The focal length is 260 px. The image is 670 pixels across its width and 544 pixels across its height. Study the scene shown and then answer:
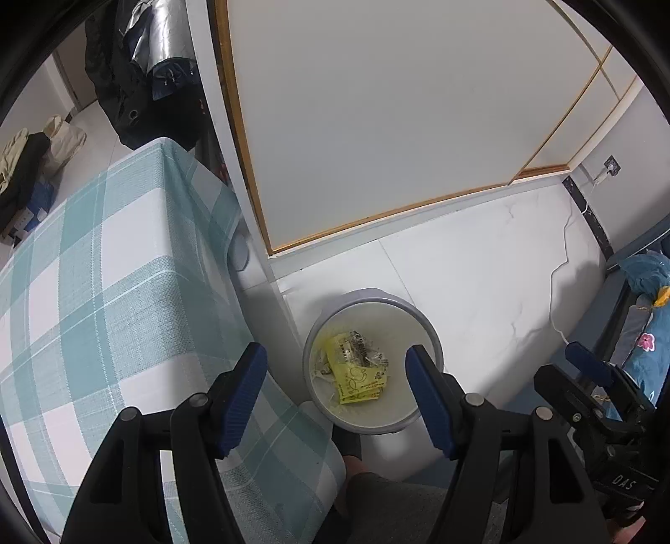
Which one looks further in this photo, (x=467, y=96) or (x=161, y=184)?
(x=467, y=96)

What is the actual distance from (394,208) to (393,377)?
0.35 m

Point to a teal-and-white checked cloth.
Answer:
(96,293)

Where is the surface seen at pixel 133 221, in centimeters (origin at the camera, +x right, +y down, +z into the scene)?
(-16.0, -5.1, 15.5)

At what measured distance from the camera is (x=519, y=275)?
66.5 centimetres

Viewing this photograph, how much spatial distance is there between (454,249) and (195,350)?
2.278 ft

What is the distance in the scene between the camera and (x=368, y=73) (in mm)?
199

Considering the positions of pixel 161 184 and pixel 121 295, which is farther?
pixel 161 184

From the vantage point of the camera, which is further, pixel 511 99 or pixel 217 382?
pixel 511 99

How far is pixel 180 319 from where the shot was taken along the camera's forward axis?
139 mm

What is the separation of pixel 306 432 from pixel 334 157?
0.36 m

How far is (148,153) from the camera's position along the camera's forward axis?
179 mm

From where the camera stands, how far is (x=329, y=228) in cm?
49.6

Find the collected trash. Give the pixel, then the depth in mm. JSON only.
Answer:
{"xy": [355, 371], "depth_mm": 488}

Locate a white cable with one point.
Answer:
[565, 261]

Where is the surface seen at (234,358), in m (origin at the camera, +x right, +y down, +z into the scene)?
(-0.090, 0.066, 0.214)

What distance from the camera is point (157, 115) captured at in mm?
234

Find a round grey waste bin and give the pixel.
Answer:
(433, 350)

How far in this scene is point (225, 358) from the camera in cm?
18.8

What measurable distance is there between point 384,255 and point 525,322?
1.599 ft

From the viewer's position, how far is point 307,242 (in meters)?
0.50
